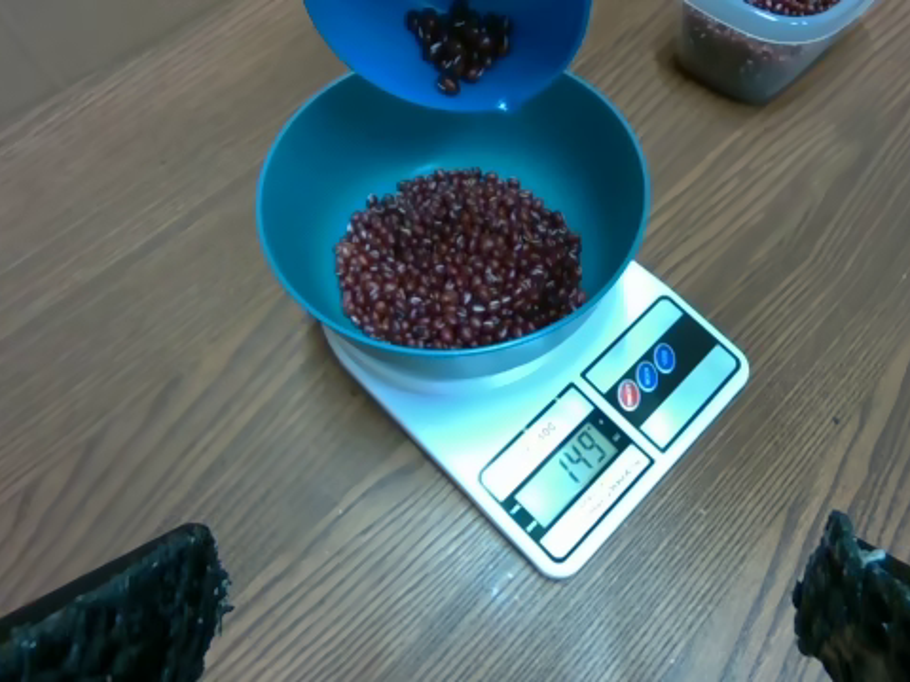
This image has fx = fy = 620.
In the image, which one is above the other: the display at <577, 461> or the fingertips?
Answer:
In the image, the display at <577, 461> is above the fingertips.
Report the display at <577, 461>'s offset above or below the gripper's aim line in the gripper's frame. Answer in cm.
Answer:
It's 10.9 cm down in the gripper's frame.
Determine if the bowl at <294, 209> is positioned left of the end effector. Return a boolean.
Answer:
true
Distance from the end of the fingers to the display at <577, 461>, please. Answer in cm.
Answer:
Estimated at 20.4 cm.
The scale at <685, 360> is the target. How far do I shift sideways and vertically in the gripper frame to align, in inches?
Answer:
The gripper should go 3.3 in right and 3.0 in down.
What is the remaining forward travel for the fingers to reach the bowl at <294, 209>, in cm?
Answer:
It's 20.9 cm.
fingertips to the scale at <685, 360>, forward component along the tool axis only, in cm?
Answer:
Still 21.2 cm.
